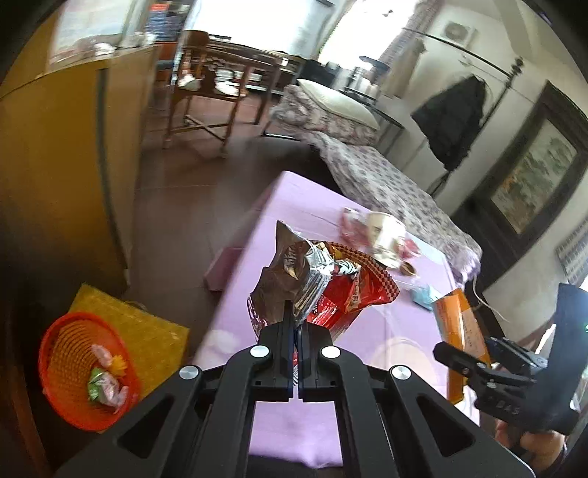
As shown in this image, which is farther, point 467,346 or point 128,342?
point 128,342

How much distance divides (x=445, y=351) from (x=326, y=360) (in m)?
0.14

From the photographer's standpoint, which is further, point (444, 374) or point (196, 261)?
point (196, 261)

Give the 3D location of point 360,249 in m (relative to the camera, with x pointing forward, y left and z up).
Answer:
(0.358, -0.106, 0.002)

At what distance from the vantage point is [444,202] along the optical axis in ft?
4.83

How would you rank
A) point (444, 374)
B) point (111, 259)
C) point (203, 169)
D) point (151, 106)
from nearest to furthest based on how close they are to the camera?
1. point (444, 374)
2. point (111, 259)
3. point (203, 169)
4. point (151, 106)

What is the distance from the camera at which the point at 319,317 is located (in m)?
0.13

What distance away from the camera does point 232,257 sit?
2.175ft

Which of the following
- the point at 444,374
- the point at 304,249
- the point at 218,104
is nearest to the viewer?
the point at 304,249

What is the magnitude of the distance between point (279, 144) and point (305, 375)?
1942mm

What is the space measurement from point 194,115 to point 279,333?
7.199ft

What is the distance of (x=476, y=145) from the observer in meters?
1.14

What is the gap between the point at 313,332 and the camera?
0.10m

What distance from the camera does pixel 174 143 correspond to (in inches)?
49.24

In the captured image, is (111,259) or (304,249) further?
(111,259)

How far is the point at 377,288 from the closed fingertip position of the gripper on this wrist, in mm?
64

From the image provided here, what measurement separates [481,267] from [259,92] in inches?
141.55

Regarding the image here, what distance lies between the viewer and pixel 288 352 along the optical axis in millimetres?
80

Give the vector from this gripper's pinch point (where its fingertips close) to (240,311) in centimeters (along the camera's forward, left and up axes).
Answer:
(9.9, 5.8, -3.1)

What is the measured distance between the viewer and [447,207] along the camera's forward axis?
1452 mm

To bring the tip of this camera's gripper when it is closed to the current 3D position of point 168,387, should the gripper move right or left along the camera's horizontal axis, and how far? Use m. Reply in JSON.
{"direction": "left", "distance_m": 0.040}

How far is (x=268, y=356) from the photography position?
74 mm

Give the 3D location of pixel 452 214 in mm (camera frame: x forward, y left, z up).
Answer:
(1325, -1131, 254)

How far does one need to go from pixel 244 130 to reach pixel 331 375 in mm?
2040

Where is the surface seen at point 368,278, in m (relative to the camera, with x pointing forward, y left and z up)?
(0.153, -0.052, -0.020)

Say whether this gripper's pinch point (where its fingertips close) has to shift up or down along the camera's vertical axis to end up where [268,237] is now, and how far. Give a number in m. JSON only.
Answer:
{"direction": "up", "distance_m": 0.053}

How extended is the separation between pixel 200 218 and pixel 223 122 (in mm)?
1277
